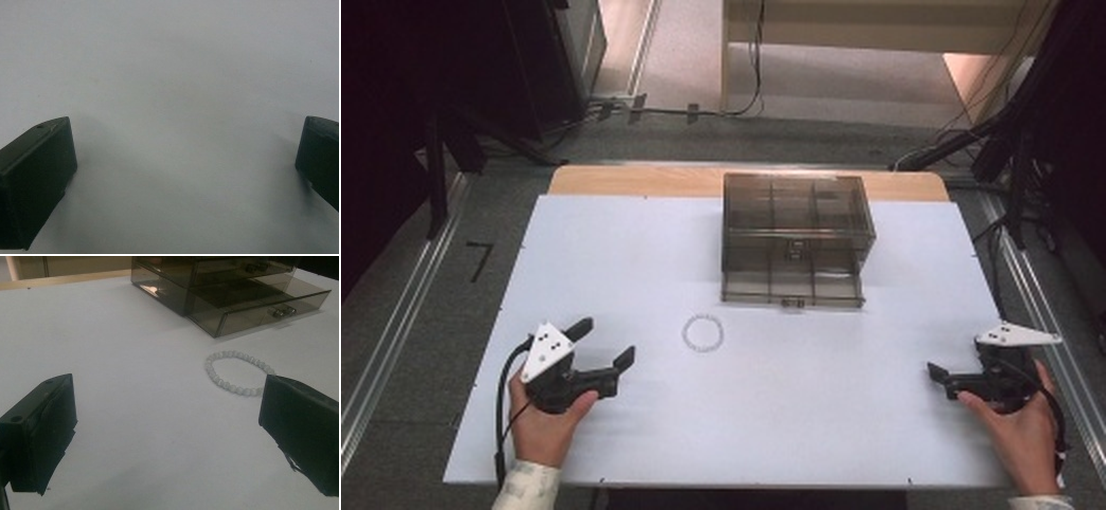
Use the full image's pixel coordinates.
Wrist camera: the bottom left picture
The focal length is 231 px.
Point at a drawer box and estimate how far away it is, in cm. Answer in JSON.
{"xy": [216, 276], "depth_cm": 28.5}
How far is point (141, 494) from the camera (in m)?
0.124
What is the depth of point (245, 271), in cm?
30.8
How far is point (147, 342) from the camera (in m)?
0.244
